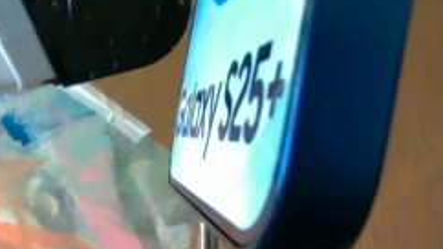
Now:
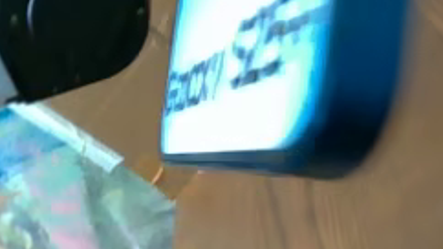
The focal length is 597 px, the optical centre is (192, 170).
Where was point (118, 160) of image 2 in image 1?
[145, 131]
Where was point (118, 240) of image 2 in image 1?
[141, 210]
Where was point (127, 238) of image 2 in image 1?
[150, 209]
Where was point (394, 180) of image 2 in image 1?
[417, 159]
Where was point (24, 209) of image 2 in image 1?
[52, 175]
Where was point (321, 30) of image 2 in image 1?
moved
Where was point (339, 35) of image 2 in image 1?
moved
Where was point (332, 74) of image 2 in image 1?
moved
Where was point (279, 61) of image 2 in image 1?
moved
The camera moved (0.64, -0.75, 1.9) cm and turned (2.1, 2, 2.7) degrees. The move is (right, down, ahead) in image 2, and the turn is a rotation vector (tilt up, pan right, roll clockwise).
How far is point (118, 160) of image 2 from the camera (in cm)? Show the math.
Same point in image 1: (145, 131)
Lens distortion: small
Without the rotation = (145, 131) rotated by (-2.1, -2, -2.7) degrees = (123, 156)
Shift in x = 123 − 118 = 5 px, too small to triangulate
Depth ≈ 93.6 cm
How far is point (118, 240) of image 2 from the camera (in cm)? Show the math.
Same point in image 1: (141, 210)
Lens distortion: small
Without the rotation = (141, 210) rotated by (-2.1, -2, -2.7) degrees = (122, 235)
Shift in y = 235 − 240 = -5 px, too small to triangulate
Depth ≈ 103.7 cm
